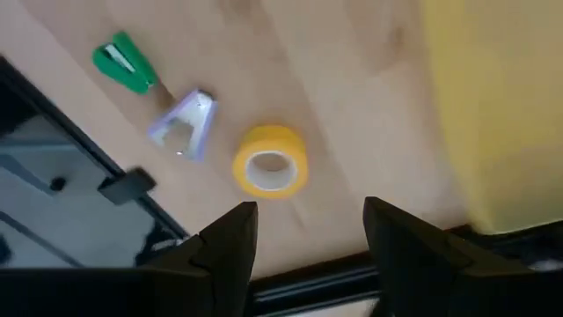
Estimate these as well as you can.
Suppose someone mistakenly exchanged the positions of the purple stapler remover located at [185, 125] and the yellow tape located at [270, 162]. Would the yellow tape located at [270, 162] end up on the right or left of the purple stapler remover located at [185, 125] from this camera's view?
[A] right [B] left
B
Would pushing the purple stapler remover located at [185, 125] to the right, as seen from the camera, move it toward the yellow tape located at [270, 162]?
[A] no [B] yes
B
